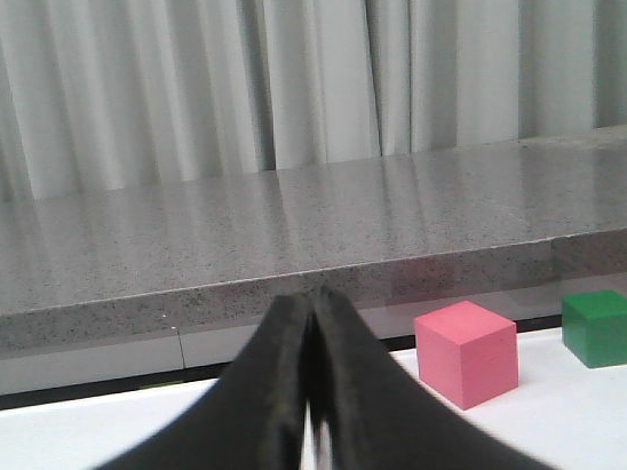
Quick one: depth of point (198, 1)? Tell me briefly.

Close to 1.114 meters.

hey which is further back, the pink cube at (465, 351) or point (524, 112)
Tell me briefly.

Point (524, 112) is more distant.

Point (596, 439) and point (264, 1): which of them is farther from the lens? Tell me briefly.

Point (264, 1) is deeper.

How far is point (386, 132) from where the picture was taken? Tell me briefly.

Estimated at 1.184 meters.

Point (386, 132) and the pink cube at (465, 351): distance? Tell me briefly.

Approximately 0.788 meters.

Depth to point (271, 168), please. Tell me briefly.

1.203 meters, roughly.

